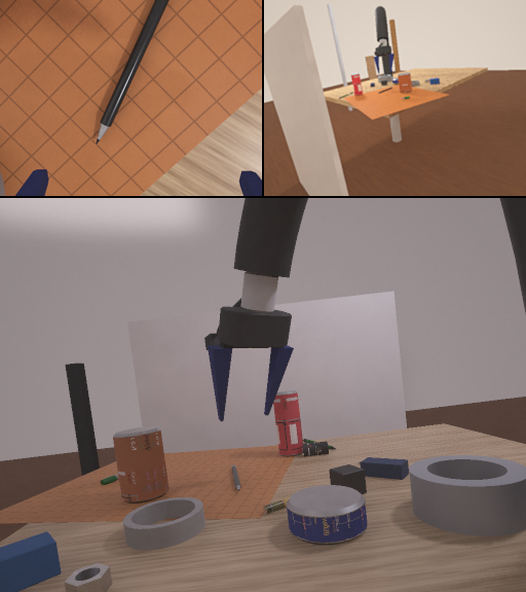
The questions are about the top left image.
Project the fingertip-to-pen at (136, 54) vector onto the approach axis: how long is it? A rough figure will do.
~110 mm.

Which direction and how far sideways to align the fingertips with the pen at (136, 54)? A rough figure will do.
Left by 2 mm.

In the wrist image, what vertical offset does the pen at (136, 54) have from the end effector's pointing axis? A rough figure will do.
Up by 5 mm.

